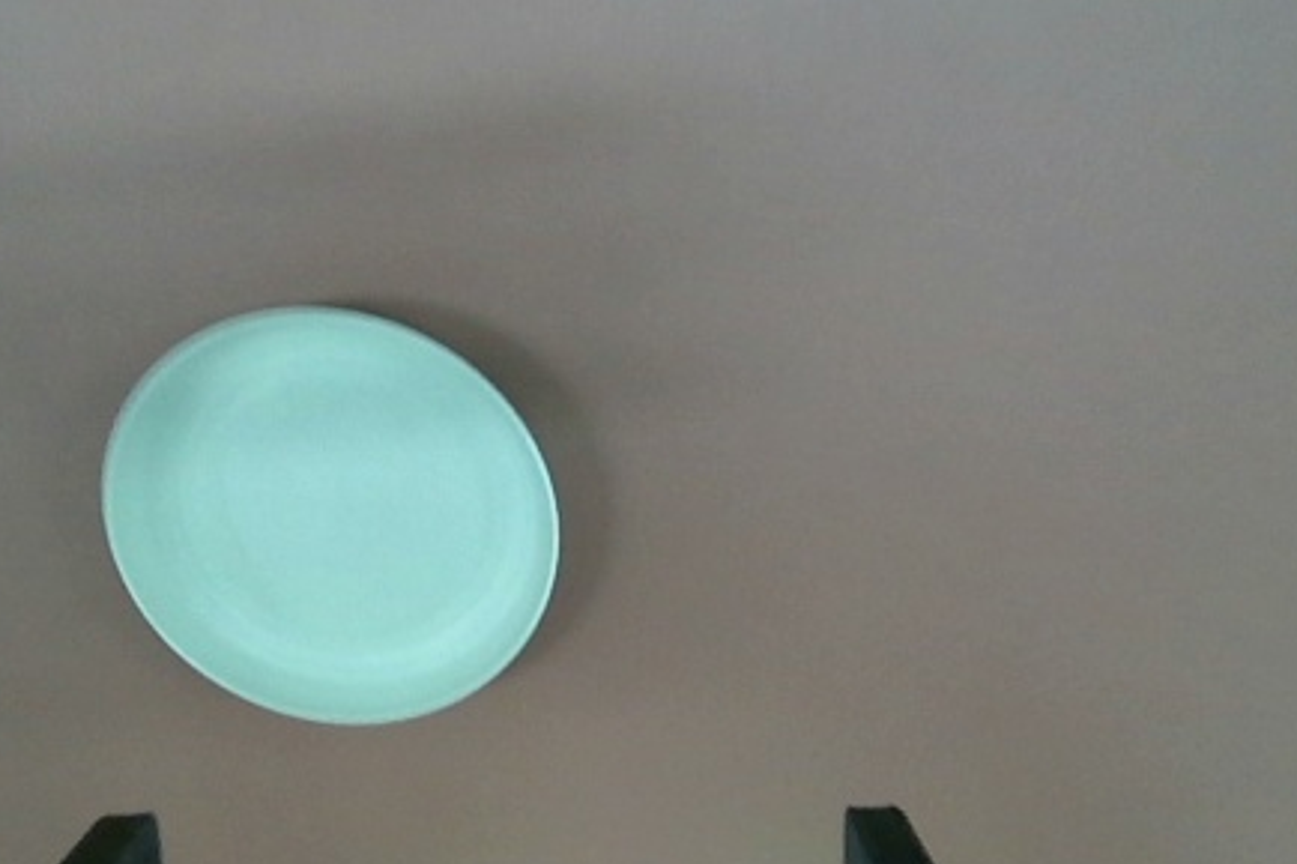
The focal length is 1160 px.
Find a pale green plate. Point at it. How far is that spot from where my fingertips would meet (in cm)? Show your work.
Where the fingertips would meet: pixel (504, 829), depth ≈ 16.4 cm
Pale green plate: pixel (330, 515), depth ≈ 57.8 cm
Forward = object depth − fingertip depth = 57.8 − 16.4 = 41.4 cm
Right of the fingertips ≈ -11.4 cm
Down from the fingertips ≈ -0.6 cm
Distance = √(forward² + right² + down²) = √(41.4² + (-11.4)² + (-0.6)²) = 42.9 cm
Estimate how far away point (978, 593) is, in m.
0.586
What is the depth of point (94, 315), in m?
0.553
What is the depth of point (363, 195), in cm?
52.6
